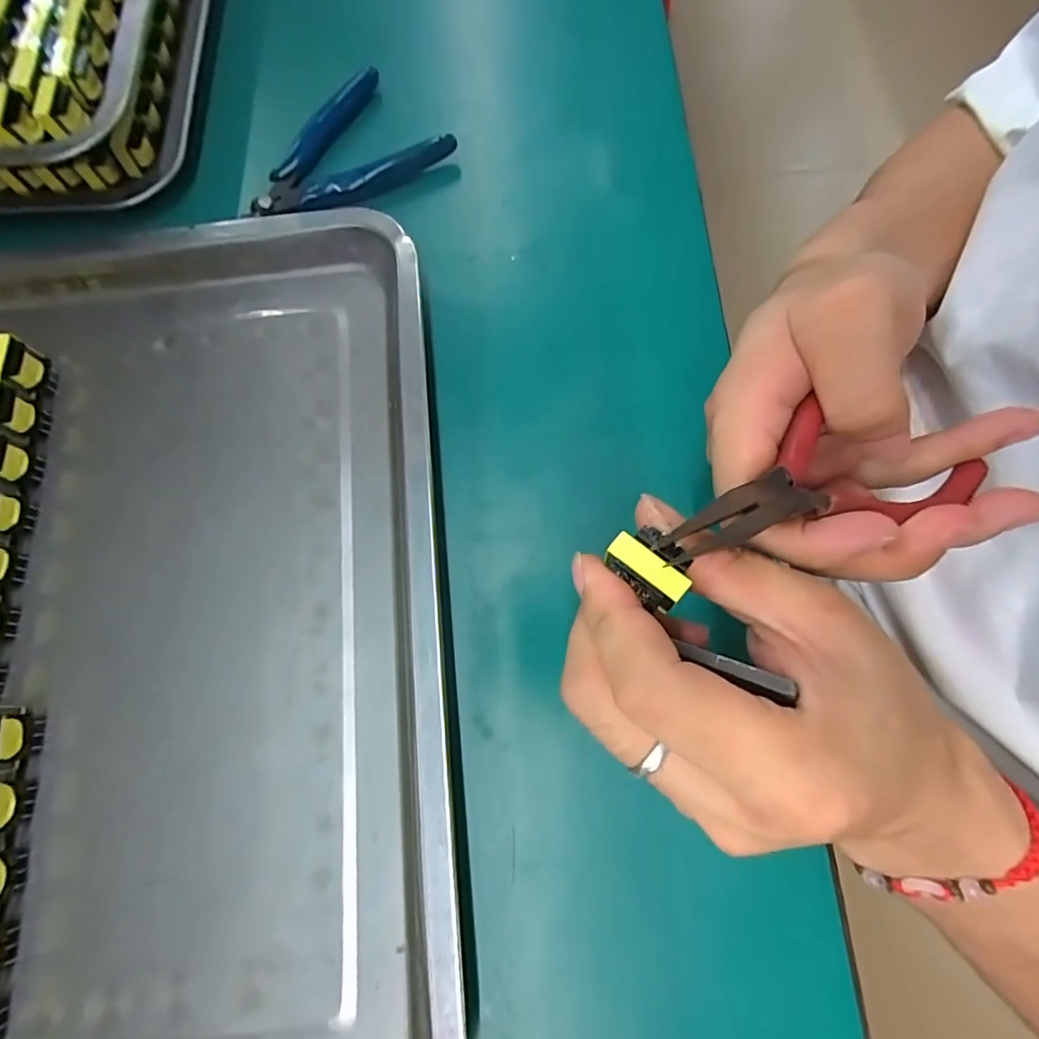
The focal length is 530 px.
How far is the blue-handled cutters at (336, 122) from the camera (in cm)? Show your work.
Edge pixels: (377, 72), (250, 213)
Real size ≈ 10.6 cm
Apparent size = √((377 - 250)² + (213 - 72)²) = 190 px
Depth = focal length · real size / apparent size = 530 · 10.6 / 190 = 29.6 cm
